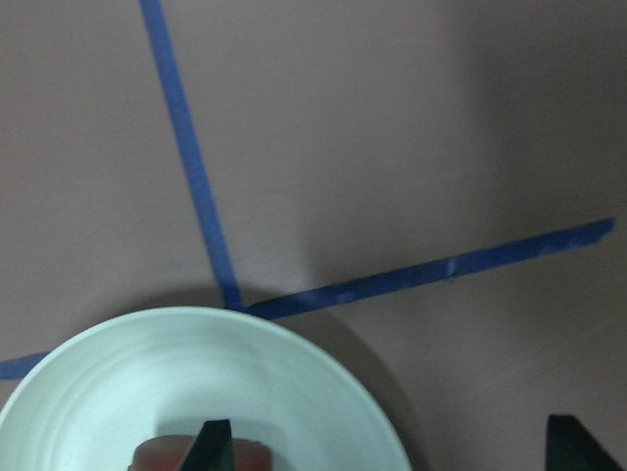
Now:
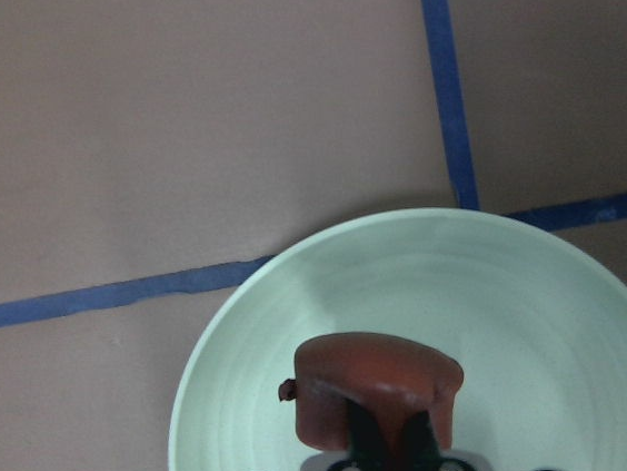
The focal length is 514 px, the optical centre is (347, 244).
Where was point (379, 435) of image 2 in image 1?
on the gripper
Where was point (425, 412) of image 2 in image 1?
on the gripper
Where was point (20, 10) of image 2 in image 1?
out of view
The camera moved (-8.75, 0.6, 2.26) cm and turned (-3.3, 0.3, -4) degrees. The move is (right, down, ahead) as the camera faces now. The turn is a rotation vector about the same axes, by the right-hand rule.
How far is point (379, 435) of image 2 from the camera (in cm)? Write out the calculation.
Match in image 1: it moves with the camera, so can't triangulate
Estimated depth ≈ 13.9 cm
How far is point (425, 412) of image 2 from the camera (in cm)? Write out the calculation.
Match in image 1: it moves with the camera, so can't triangulate
Estimated depth ≈ 14.7 cm
